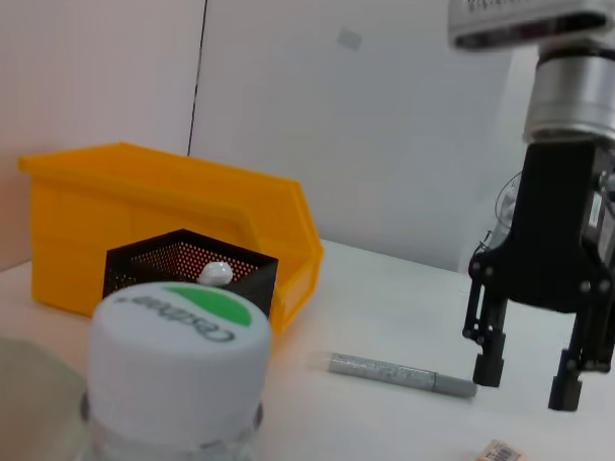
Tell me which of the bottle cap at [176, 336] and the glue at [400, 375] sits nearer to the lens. It's the bottle cap.
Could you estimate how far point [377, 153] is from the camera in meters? Somewhere near 0.803 metres.
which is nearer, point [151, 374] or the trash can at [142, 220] Closer: point [151, 374]
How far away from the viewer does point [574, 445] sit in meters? About 0.432 metres.
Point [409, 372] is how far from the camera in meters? The camera is 0.470 metres from point [409, 372].
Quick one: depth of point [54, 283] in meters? Approximately 0.490 metres.
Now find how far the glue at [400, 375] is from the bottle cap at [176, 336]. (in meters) roughly 0.388 metres
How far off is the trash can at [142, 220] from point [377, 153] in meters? I'd say 0.422 metres.
